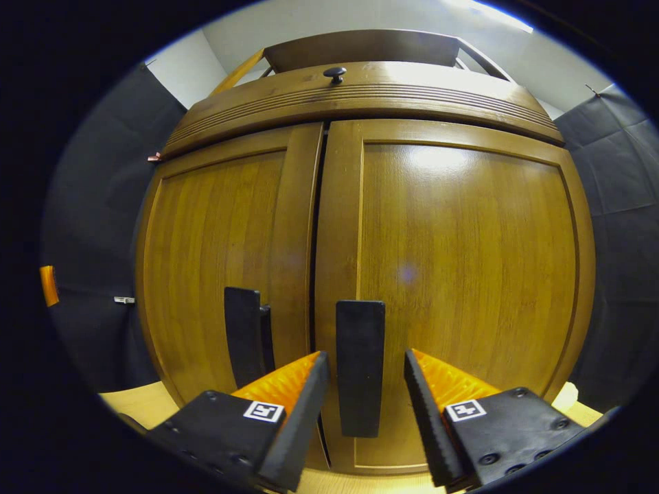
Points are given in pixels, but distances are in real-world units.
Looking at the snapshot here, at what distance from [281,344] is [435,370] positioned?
127mm

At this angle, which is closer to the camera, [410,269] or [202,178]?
[410,269]

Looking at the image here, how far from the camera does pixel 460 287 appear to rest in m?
0.140

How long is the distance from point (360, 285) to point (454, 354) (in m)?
0.100

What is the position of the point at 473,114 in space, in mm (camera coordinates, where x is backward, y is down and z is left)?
(-149, -158, -138)

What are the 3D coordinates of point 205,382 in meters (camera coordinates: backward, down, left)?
(-0.186, 0.179, 0.160)

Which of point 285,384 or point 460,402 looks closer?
point 460,402

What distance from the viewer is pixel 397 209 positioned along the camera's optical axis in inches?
6.28

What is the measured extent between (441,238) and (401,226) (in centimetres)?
3.2

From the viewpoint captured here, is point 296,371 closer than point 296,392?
No

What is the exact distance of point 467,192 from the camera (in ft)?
0.481

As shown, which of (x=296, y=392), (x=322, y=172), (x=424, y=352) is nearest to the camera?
(x=296, y=392)

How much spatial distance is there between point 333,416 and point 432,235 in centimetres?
19.6

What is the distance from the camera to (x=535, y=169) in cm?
12.9

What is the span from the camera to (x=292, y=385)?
9.6cm

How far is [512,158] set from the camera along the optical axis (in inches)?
5.38

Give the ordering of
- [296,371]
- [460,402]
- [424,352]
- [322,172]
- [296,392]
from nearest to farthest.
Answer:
[460,402] < [296,392] < [296,371] < [424,352] < [322,172]

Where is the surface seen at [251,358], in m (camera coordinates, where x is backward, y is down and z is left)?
(-0.134, 0.089, 0.060)

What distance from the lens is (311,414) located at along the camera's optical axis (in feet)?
0.264

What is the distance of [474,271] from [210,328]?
0.818 ft

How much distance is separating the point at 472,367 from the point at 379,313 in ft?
0.356

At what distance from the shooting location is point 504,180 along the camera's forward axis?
13.8cm

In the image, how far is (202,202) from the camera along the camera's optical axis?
0.686 ft
